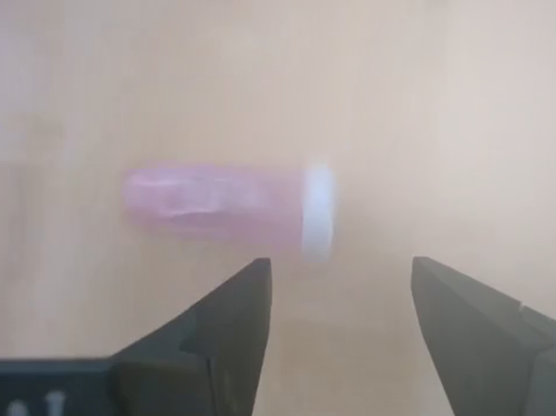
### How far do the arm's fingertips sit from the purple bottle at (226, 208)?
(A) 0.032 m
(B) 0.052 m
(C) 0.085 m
(B) 0.052 m

